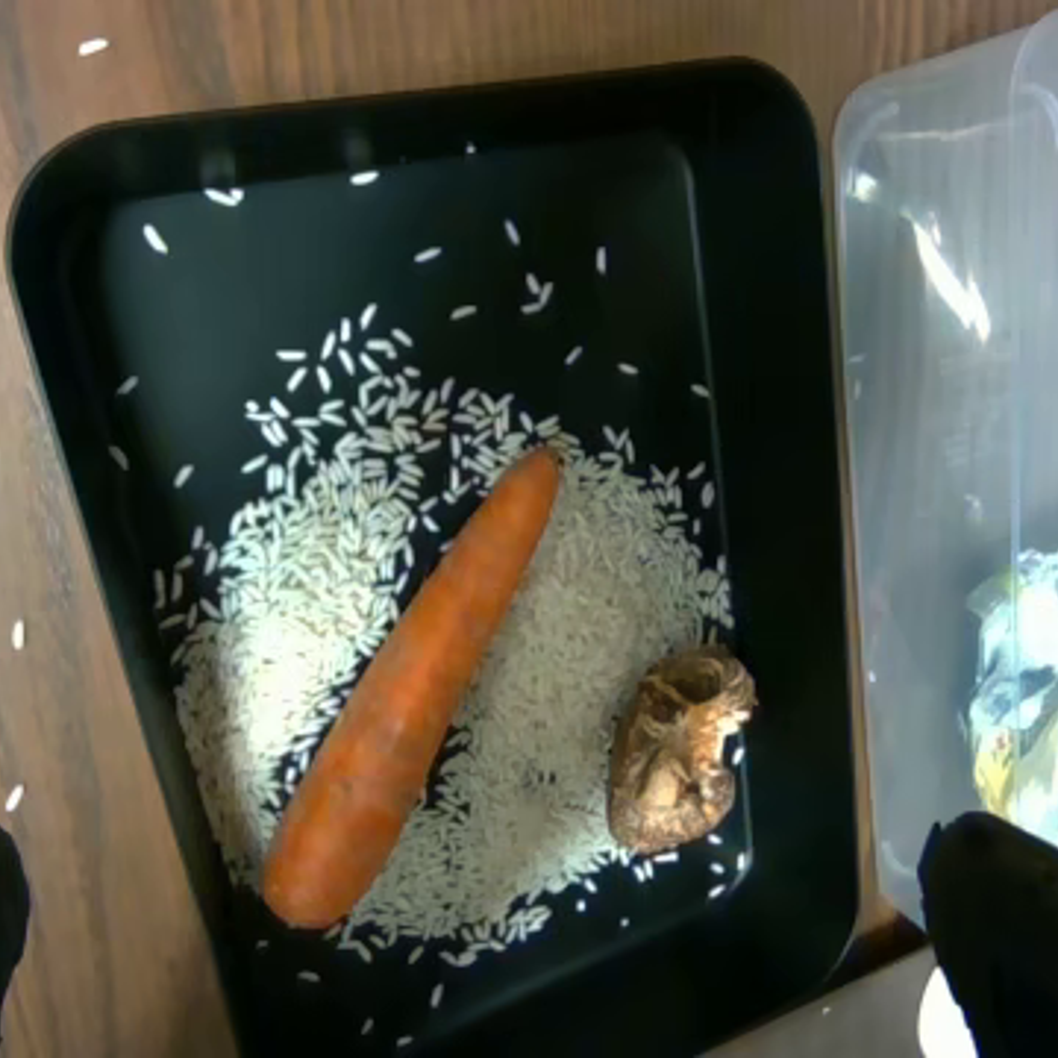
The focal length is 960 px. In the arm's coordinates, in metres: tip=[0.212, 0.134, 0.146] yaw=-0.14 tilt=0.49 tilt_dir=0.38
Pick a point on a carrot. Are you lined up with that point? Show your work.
Carrot: pixel (362, 789)
Going straight down, the gripper lands at: (206, 546)
Gap right in the picture ≈ 0.030 m
Gap up in the picture ≈ -0.057 m
Picture right, in the arm's axes = (cos(yaw), sin(yaw)) = (cos(-0.14), sin(-0.14)) = (0.990, -0.140)
Picture up, in the arm's axes = (-sin(yaw), cos(yaw)) = (0.140, 0.990)
Move = gap right × picture right + gap up × picture up = 0.030 × (0.990, -0.140) + (-0.057) × (0.140, 0.990) = (0.022, -0.061) m
Goal = tip + move = (0.212, 0.134) + (0.022, -0.061) = (0.234, 0.073) m
Distance to move = √(0.022² + (-0.061)²) = 0.065 m
Lined up (within 0.02 m)? 0.065 ≥ 0.02, so no
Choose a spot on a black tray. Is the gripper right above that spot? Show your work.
Black tray: pixel (650, 163)
Going straight down, the gripper lands at: (206, 546)
Gap right in the picture ≈ 0.122 m
Gap up in the picture ≈ 0.096 m
Picture right, in the arm's axes = (cos(yaw), sin(yaw)) = (cos(-0.14), sin(-0.14)) = (0.990, -0.140)
Picture up, in the arm's axes = (-sin(yaw), cos(yaw)) = (0.140, 0.990)
Move = gap right × picture right + gap up × picture up = 0.122 × (0.990, -0.140) + 0.096 × (0.140, 0.990) = (0.134, 0.078) m
Goal = tip + move = (0.212, 0.134) + (0.134, 0.078) = (0.346, 0.212) m
Distance to move = √(0.134² + 0.078²) = 0.155 m
Lined up (within 0.02 m)? 0.155 ≥ 0.02, so no
